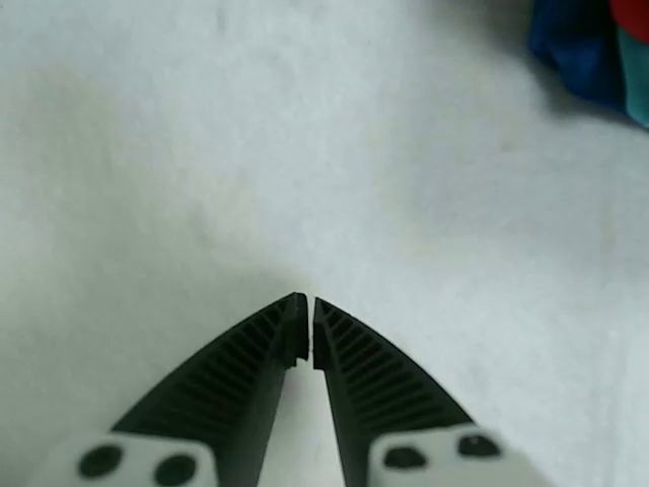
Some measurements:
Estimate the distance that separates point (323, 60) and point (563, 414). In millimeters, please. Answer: 127
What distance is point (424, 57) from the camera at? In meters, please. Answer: 0.14
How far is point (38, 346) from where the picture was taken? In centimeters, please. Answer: 13
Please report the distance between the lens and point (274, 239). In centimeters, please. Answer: 14
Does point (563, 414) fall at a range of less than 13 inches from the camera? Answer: Yep.
